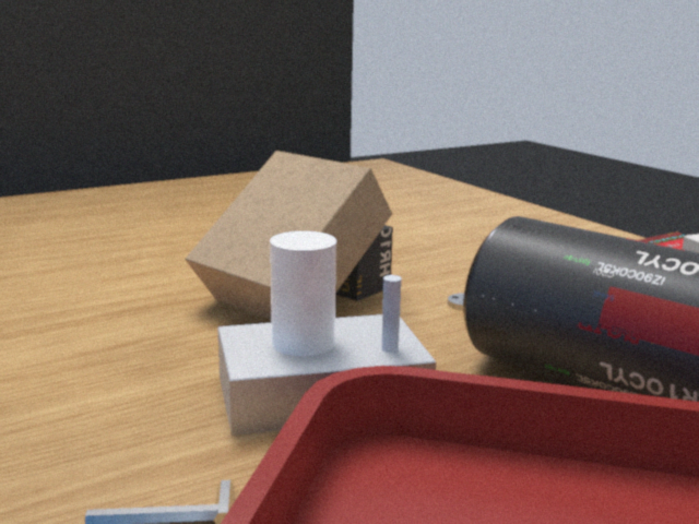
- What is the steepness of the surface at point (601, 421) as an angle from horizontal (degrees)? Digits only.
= 90
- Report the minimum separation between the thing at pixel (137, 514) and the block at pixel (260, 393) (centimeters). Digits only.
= 4
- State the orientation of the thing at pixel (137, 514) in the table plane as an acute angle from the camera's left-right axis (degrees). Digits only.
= 6
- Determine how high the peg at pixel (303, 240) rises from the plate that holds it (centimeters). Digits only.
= 4
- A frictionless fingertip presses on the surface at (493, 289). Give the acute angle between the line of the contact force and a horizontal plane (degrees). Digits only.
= 16
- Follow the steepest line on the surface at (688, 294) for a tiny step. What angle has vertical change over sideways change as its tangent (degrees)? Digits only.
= 43
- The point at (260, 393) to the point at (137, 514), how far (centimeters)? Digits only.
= 7
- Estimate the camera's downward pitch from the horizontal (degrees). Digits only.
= 18
